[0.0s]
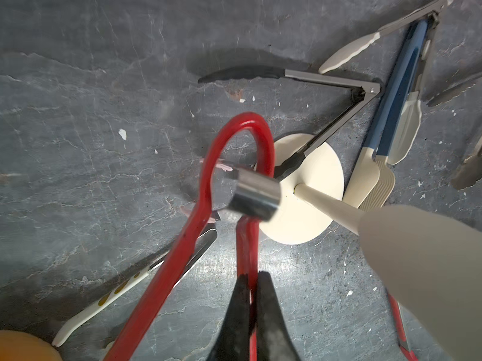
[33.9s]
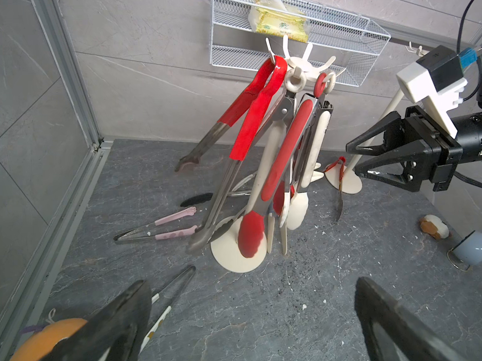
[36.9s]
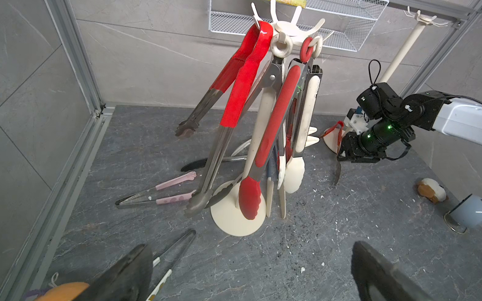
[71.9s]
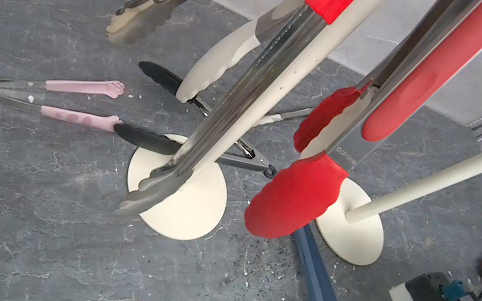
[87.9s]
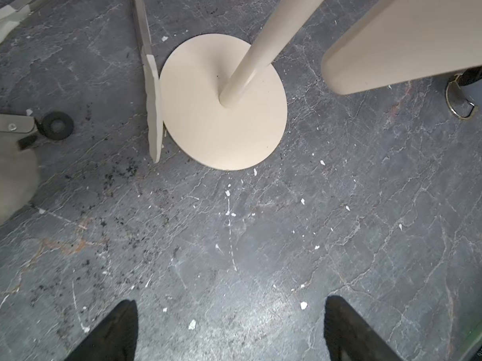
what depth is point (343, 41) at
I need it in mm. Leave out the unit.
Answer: 110
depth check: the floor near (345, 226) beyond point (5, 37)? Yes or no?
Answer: yes
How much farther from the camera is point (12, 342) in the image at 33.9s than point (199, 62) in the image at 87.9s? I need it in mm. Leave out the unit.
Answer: 118
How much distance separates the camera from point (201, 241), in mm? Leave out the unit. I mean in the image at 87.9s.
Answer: 246
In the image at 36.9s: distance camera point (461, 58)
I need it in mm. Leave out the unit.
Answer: 666
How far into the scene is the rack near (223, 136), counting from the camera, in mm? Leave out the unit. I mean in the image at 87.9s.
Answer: 263
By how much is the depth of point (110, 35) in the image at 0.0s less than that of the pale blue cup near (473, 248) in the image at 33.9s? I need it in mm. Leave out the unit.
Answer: 342
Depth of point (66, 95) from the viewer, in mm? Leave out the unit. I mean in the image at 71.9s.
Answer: 399
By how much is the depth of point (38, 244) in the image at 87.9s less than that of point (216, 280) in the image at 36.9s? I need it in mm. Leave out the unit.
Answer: 215
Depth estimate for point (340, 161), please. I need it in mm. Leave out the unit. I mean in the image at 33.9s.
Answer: 799
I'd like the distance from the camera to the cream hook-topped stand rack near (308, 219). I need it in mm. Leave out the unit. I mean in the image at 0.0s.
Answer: 271
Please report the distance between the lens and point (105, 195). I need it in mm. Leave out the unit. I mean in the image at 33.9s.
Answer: 553
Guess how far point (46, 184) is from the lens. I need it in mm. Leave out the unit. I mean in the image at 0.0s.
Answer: 202
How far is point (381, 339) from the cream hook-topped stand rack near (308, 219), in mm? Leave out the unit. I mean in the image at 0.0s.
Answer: 280
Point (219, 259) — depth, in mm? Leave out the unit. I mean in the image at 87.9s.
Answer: 250
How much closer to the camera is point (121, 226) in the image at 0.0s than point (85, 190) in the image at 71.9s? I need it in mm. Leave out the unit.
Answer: 136
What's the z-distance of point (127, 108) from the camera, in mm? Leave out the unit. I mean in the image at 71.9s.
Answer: 440
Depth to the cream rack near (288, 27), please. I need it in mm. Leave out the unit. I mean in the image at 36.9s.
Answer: 220
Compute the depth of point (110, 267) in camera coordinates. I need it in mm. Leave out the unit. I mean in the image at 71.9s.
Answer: 336
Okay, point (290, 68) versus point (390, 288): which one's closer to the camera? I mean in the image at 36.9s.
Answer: point (390, 288)
